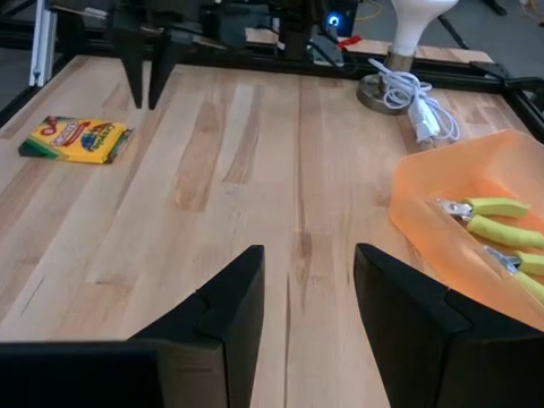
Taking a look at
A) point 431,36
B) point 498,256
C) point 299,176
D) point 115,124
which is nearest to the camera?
point 498,256

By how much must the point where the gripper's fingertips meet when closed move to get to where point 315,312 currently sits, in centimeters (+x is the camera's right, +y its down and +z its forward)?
(2.4, 7.4, 20.3)

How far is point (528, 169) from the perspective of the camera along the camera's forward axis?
40.8 centimetres

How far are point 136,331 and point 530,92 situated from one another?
677 millimetres

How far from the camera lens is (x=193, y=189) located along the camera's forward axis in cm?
40.7

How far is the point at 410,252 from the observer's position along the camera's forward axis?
1.193 ft

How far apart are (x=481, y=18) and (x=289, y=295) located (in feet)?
13.374

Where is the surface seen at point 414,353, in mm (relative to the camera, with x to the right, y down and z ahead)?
(29, 30, 75)

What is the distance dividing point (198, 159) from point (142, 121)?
4.38 inches

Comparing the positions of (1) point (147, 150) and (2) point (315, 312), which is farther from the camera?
(1) point (147, 150)

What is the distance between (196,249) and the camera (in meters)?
0.350

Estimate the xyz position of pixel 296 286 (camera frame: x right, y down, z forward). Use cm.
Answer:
(2.2, 7.3, 32.9)

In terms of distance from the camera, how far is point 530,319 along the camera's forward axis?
0.874ft

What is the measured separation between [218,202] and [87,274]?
5.52 inches

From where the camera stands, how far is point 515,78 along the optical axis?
600 mm

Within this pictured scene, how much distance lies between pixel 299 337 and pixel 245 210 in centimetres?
14.6

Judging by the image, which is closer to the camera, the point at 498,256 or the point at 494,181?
the point at 498,256

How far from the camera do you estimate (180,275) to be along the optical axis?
329 millimetres

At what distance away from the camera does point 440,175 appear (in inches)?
15.70

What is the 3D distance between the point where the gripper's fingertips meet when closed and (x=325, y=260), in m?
0.248

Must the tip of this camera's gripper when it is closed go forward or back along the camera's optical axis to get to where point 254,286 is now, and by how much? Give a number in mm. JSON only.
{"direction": "back", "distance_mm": 27}

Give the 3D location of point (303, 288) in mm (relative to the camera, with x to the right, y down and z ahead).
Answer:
(28, 75, 328)

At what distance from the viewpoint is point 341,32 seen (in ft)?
2.045

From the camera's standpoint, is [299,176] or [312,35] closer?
[299,176]

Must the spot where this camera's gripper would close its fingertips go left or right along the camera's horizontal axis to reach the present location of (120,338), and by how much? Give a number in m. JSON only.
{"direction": "left", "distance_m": 0.129}

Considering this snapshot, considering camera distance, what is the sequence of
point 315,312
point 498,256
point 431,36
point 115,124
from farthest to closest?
point 431,36 → point 115,124 → point 498,256 → point 315,312

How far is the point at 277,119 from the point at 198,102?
11.7 cm
